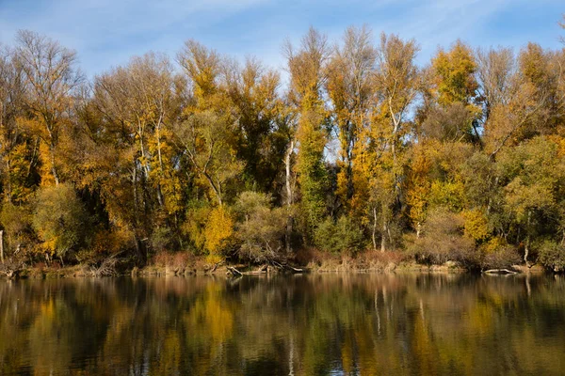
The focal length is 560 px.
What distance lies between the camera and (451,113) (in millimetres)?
46750

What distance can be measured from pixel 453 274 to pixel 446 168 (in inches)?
377

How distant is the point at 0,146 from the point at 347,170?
29.1 meters

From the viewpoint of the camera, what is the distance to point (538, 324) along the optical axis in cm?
1964

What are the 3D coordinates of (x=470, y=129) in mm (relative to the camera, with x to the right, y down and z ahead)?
(16472, -5160, 48844)

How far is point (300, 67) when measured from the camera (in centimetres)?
4931

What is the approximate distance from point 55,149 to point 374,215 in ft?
87.5

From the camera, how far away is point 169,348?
55.9ft

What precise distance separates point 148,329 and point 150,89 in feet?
102

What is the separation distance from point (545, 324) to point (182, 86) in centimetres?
3992

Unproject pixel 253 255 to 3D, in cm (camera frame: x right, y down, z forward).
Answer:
(-223, 522, 4322)

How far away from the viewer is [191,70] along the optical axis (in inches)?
1922

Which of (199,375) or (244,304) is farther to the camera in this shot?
(244,304)

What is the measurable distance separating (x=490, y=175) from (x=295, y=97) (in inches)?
715

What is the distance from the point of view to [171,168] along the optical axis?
48.7 m

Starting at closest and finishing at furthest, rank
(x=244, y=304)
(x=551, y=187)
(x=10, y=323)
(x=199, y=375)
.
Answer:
1. (x=199, y=375)
2. (x=10, y=323)
3. (x=244, y=304)
4. (x=551, y=187)

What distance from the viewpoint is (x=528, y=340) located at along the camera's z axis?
673 inches

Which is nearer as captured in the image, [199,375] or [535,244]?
[199,375]

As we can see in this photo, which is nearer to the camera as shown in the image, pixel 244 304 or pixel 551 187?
pixel 244 304

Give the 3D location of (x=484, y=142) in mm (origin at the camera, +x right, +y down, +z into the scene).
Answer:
(17110, -3869, 47188)

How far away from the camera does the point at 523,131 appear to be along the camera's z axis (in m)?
46.7

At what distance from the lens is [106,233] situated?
145ft

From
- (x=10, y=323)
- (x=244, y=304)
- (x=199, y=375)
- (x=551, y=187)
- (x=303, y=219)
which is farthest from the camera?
(x=303, y=219)
